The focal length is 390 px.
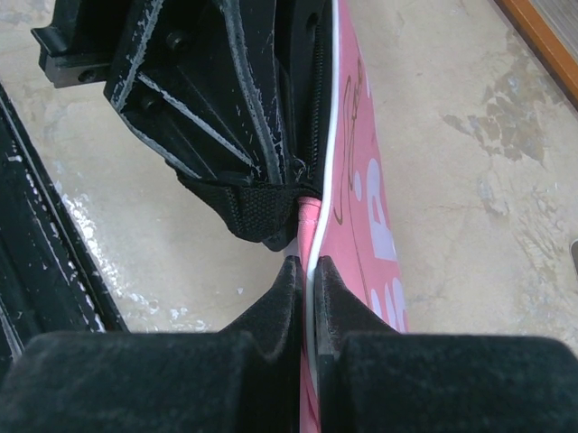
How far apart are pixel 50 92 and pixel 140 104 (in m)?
0.295

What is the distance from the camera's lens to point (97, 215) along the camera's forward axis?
0.357 meters

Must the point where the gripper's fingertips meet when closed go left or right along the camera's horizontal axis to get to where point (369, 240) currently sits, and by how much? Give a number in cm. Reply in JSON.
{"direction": "right", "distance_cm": 3.7}

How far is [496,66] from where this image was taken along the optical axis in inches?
16.42

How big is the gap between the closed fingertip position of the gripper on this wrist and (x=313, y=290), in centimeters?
4.5

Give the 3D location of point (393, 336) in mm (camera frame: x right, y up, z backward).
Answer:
(9, -11, -34)

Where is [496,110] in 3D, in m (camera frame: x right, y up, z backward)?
(0.222, 0.113, -0.405)

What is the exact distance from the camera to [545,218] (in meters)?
0.382

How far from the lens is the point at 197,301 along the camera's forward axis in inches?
13.65

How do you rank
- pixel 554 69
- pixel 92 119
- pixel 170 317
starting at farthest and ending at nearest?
1. pixel 554 69
2. pixel 92 119
3. pixel 170 317

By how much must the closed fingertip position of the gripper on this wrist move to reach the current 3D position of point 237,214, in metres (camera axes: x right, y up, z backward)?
(-0.028, 0.019, -0.003)

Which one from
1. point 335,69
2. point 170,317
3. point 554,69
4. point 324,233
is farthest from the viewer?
point 554,69

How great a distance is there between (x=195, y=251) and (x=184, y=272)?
0.069 feet

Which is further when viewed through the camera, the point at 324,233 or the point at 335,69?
the point at 335,69

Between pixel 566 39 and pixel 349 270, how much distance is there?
1.432 ft

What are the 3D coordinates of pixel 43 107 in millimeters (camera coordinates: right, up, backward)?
(-226, 100, -376)

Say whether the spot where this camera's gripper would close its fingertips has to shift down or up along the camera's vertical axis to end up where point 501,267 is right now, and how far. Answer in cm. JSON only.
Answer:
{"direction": "down", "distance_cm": 3.2}

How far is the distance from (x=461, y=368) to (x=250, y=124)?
11.3 centimetres

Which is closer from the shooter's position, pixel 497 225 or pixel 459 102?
pixel 497 225

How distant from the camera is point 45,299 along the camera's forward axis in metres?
0.335

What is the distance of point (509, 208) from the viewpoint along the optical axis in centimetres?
38.2

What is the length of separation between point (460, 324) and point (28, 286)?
0.379 m

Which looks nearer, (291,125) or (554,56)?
(291,125)

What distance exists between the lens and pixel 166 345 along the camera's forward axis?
0.034 m

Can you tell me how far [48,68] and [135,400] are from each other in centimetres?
13.6

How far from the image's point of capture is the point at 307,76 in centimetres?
14.5

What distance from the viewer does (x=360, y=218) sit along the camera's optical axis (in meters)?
0.203
